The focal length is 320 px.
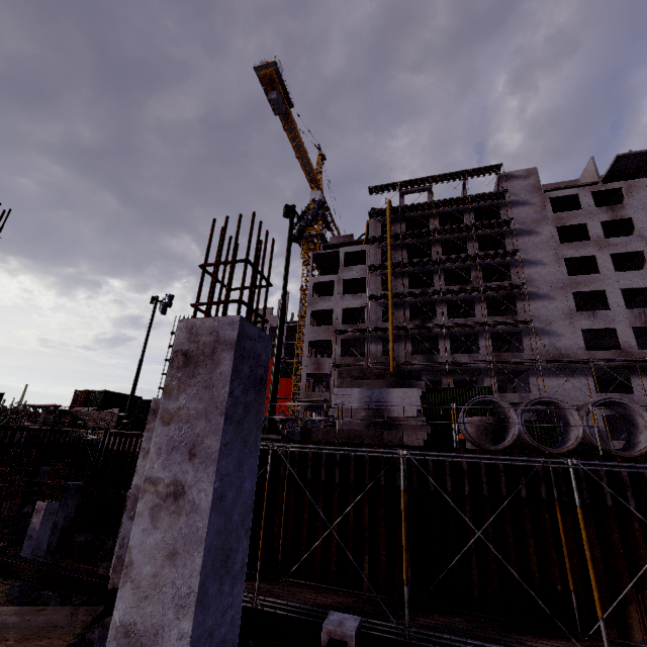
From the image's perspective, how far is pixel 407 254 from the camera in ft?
141

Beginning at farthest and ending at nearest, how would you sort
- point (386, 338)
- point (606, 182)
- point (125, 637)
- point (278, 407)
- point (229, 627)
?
point (278, 407) → point (606, 182) → point (386, 338) → point (229, 627) → point (125, 637)

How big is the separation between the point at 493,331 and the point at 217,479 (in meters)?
36.5

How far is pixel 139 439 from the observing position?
75.9 feet

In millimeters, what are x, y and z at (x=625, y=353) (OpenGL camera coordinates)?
(27722, -2740, -29719)

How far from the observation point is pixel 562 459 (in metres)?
7.96

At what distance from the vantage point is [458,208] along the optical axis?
131 ft

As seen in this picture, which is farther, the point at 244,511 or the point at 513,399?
the point at 513,399

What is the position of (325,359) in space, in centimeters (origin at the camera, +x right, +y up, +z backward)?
(18, -422, -3803)

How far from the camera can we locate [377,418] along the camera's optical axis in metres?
14.4

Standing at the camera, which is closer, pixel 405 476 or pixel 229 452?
pixel 229 452

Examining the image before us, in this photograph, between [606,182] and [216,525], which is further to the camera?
[606,182]

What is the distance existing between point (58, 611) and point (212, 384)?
7.37 meters

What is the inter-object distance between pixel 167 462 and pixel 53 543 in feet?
84.0

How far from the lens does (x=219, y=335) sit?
2.63m

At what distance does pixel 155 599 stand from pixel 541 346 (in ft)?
123

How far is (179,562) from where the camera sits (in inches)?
82.2

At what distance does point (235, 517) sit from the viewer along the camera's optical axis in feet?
7.91

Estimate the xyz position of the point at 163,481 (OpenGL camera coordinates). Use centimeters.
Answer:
(-115, -113, -232)

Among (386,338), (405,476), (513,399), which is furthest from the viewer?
(386,338)

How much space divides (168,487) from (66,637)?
5906 millimetres

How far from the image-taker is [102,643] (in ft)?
22.5

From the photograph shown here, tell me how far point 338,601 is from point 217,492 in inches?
369
